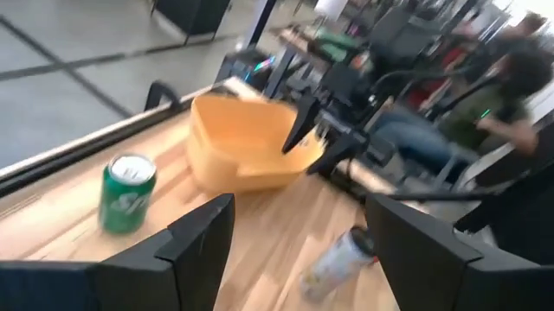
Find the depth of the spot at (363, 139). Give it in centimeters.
approximately 36.6 cm
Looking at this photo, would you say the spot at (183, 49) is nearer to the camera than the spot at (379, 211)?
no
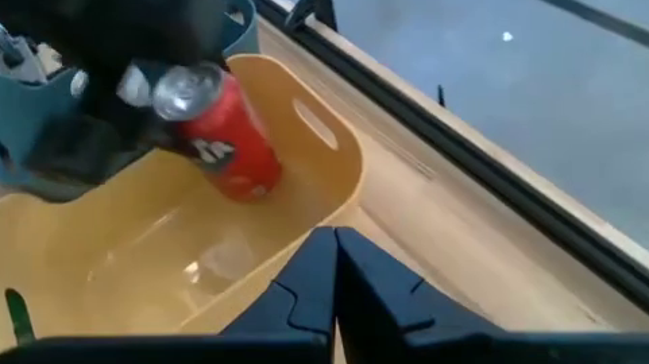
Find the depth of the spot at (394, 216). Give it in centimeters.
approximately 40.7 cm
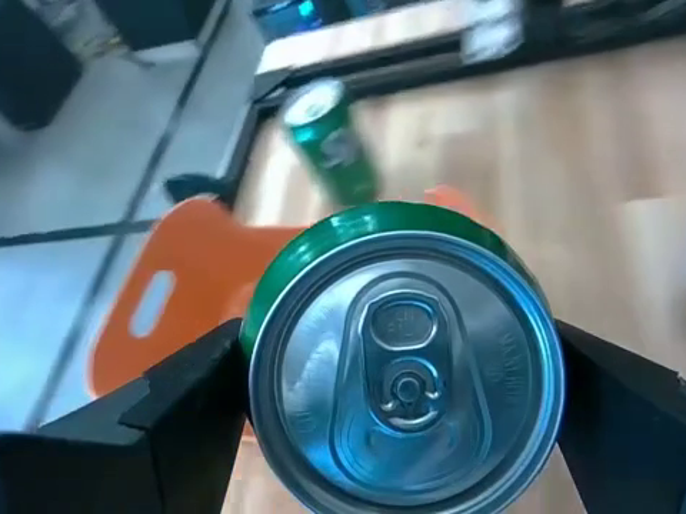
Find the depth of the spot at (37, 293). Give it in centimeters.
approximately 213.6 cm
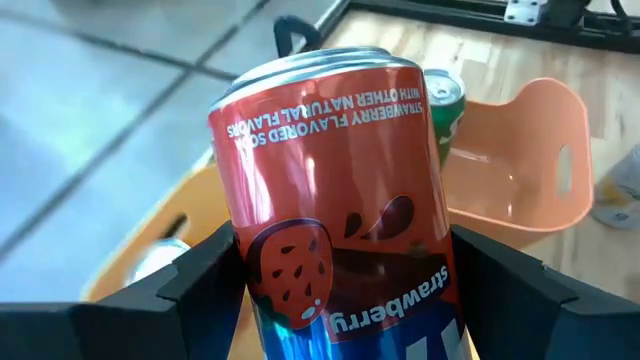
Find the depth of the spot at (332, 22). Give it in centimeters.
approximately 61.2 cm
